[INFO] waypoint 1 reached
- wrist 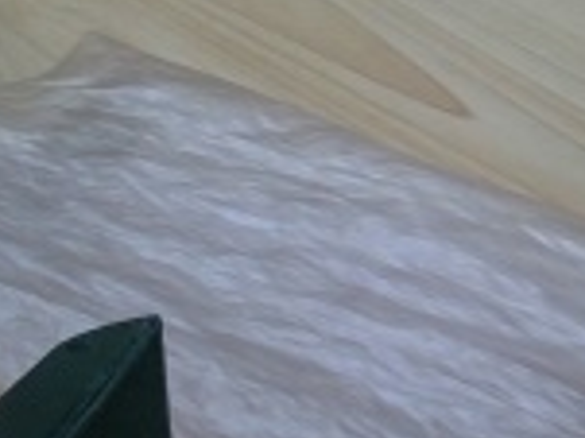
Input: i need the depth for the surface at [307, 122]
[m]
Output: Around 0.178m.
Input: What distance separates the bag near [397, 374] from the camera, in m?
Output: Around 0.138m.
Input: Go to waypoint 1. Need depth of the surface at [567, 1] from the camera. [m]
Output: Around 0.197m.
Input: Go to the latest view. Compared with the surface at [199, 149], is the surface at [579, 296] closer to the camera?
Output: Yes.
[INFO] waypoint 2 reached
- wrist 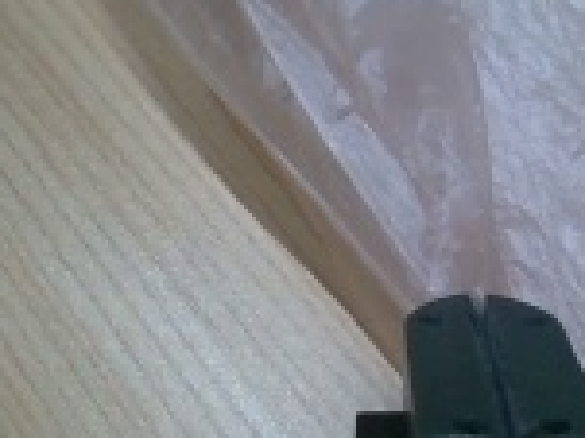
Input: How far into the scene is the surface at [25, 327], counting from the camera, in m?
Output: Around 0.127m.
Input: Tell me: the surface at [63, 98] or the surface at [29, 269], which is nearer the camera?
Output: The surface at [29, 269].
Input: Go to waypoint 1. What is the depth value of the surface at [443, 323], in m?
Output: Around 0.143m.
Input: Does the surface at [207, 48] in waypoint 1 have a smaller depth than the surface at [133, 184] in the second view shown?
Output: No.
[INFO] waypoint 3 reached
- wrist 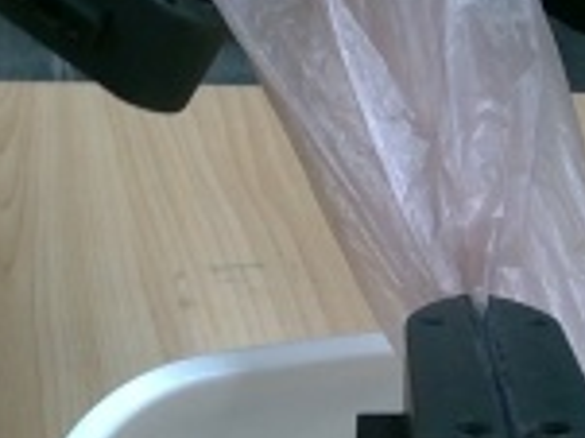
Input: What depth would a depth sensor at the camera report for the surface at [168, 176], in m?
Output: Around 0.436m.
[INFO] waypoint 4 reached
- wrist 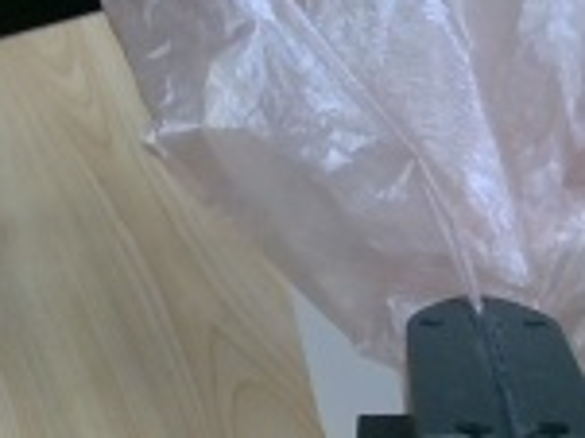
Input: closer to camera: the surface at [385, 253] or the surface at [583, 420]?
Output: The surface at [583, 420].
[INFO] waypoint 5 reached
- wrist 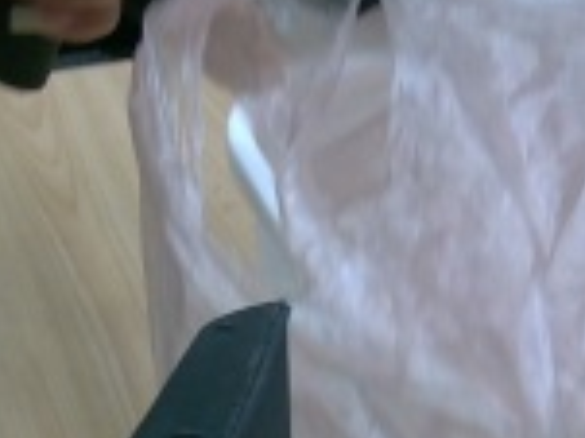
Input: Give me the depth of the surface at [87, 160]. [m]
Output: Around 0.465m.
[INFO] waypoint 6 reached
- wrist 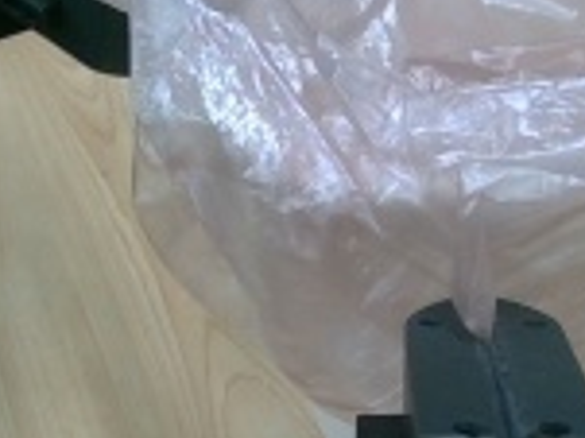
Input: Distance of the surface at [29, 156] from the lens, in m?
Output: Around 0.421m.
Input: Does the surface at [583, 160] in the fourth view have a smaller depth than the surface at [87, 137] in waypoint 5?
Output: Yes.
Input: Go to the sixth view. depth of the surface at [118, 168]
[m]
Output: Around 0.399m.
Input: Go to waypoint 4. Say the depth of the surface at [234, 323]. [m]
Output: Around 0.322m.
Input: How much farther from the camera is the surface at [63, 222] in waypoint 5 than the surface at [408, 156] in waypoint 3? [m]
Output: 0.291m.
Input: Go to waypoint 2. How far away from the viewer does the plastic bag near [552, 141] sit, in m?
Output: Around 0.123m.
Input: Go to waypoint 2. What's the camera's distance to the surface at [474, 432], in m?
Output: Around 0.077m.
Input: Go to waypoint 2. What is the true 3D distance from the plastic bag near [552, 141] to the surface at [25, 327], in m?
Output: Around 0.082m.
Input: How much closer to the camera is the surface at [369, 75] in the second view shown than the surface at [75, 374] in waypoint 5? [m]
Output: 0.207m.
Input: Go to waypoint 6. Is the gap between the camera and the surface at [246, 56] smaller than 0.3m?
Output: Yes.
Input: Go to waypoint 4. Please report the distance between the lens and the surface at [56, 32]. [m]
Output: Around 0.519m.
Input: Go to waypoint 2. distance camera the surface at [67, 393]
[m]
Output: Around 0.119m.
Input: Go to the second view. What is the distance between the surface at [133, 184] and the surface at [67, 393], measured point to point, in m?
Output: Around 0.038m.
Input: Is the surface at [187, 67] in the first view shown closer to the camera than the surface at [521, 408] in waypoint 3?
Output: No.
